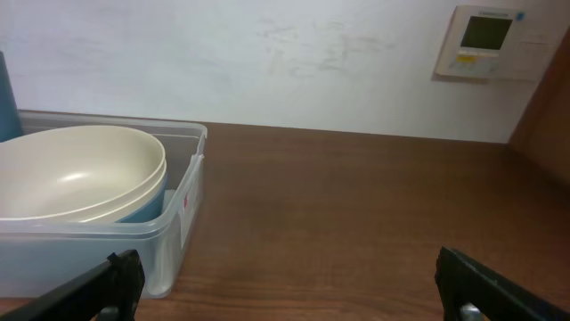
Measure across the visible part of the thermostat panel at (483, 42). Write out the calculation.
Real size ≈ 14.2 cm
Edge pixels: (445, 39), (516, 45)
Size in the image = sqrt((516 - 445)^2 + (45 - 39)^2) = 71 px
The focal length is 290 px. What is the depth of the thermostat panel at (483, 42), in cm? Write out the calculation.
Distance = focal length * real size / size in the image = 290 * 14.2 / 71 = 58.0 cm
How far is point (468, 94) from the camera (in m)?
0.61
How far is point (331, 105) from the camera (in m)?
0.62
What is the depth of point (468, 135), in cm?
66.1
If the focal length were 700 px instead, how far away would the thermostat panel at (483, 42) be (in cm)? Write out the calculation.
Distance = focal length * real size / size in the image = 700 * 14.2 / 71 = 140.0 cm
